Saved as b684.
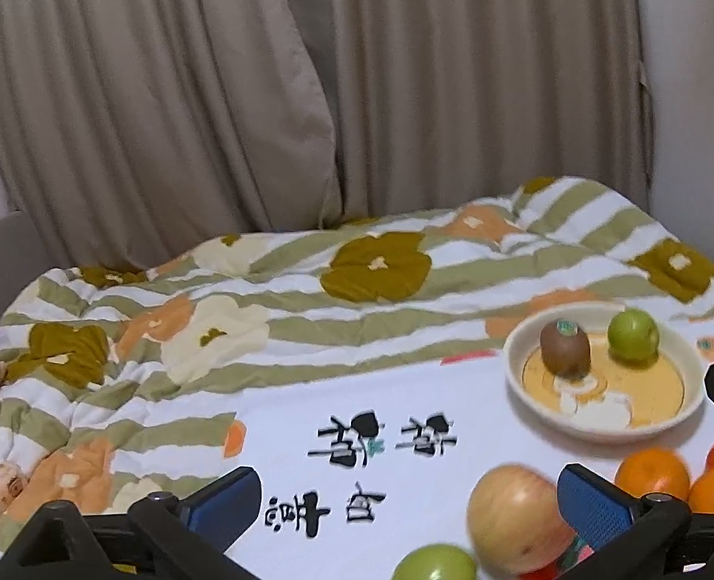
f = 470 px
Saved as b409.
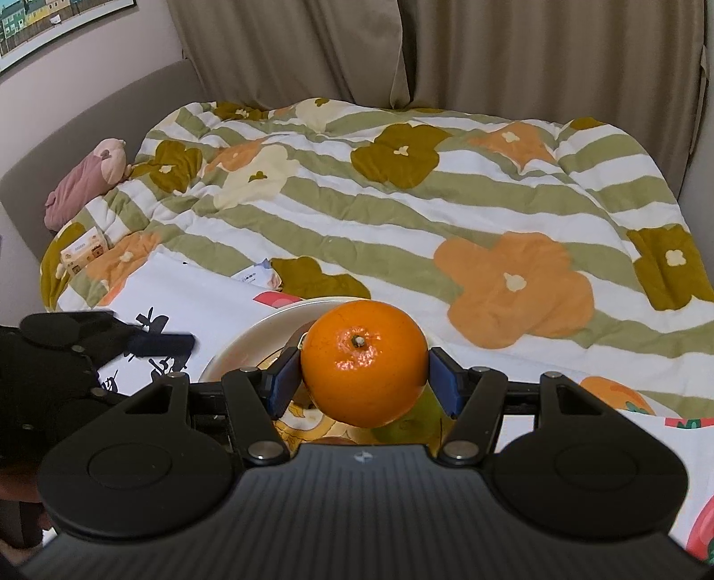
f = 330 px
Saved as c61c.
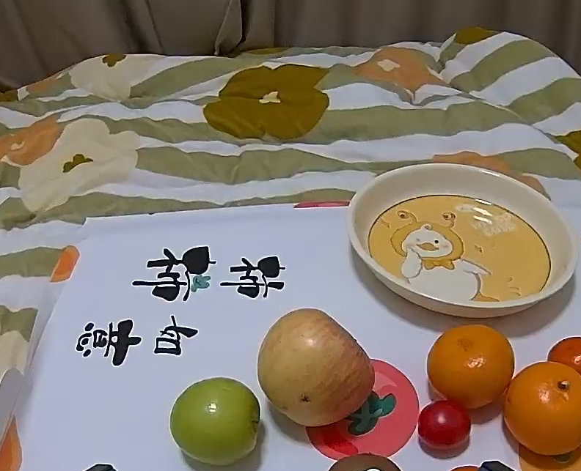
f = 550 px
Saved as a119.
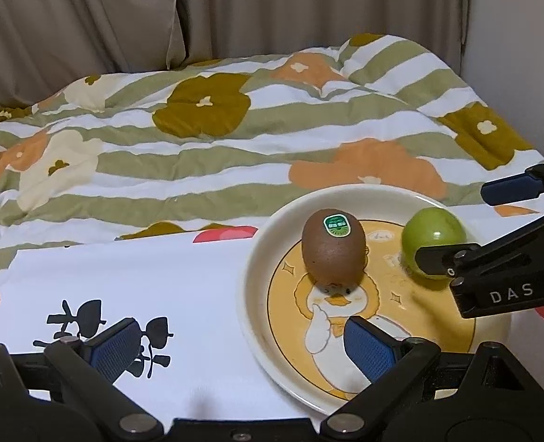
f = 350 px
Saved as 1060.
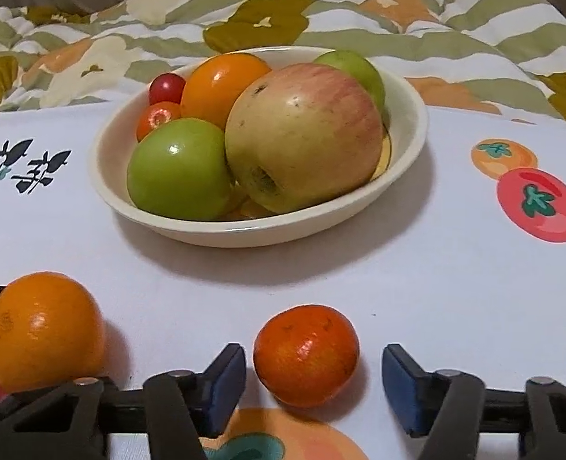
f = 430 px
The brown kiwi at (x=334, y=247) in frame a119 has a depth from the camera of 24.2 centimeters.
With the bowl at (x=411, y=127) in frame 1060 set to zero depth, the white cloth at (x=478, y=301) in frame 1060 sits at -5.0 centimeters.
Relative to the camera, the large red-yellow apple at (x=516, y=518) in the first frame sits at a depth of 23.4 centimeters.
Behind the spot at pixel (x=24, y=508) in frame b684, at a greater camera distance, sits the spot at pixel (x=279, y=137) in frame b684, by 65.5 centimeters.
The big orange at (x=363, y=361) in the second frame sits 11.8 centimeters from the camera.
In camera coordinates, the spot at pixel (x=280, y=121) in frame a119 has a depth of 72.9 centimeters.
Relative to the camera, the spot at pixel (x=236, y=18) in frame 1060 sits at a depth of 92.8 centimeters.
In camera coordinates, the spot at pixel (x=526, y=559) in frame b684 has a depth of 23.0 centimeters.
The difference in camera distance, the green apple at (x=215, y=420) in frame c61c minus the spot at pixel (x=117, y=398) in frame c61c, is -6.6 centimeters.
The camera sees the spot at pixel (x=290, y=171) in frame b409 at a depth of 83.9 centimeters.
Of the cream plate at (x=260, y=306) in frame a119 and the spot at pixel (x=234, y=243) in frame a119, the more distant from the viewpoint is the spot at pixel (x=234, y=243) in frame a119.
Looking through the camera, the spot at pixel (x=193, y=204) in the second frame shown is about 86.4 centimeters away.
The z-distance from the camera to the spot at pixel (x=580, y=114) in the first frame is 133.5 centimeters.
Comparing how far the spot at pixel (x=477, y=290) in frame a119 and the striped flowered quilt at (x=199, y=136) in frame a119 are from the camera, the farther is the striped flowered quilt at (x=199, y=136) in frame a119.
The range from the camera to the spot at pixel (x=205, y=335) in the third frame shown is 40.6 centimeters.
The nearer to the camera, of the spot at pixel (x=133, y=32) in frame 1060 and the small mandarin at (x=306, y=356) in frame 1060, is the small mandarin at (x=306, y=356) in frame 1060.
